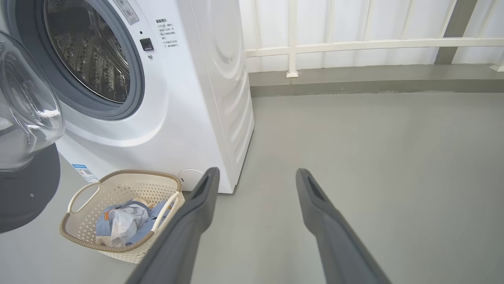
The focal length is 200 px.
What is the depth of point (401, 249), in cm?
42.8
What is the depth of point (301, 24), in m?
1.03
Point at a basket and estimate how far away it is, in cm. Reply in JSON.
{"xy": [126, 184], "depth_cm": 60.7}
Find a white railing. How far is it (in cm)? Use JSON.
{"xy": [441, 42], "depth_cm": 91.1}
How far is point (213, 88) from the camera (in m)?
0.44
